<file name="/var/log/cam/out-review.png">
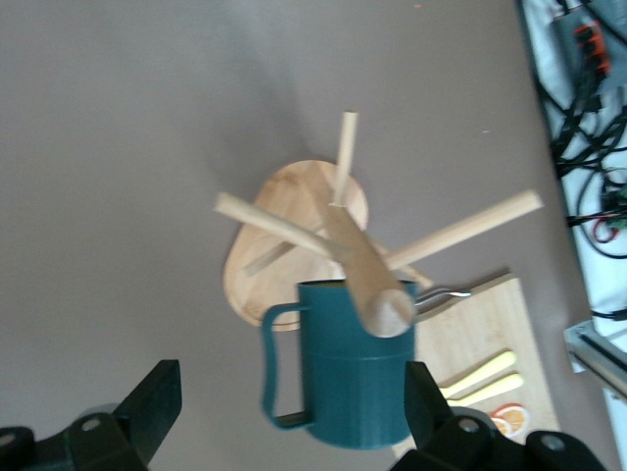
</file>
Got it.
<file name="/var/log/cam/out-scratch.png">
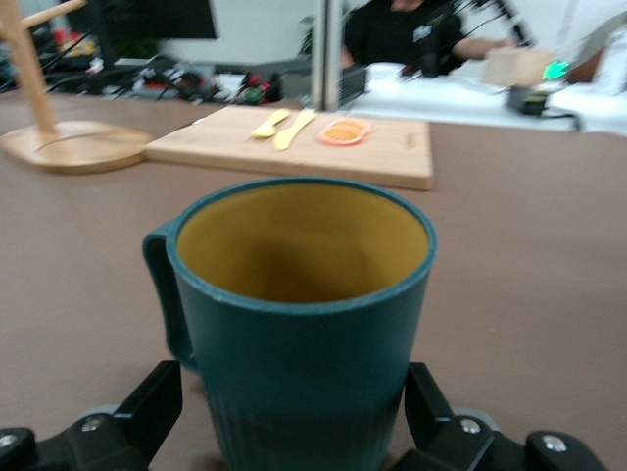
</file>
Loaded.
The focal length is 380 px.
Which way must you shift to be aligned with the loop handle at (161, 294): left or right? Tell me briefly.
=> Looks like left.
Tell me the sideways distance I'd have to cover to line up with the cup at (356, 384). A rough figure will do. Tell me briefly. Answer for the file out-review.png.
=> 3 centimeters right, more or less.
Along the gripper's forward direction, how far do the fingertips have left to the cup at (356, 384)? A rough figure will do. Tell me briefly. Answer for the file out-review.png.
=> Close to 5 centimeters.
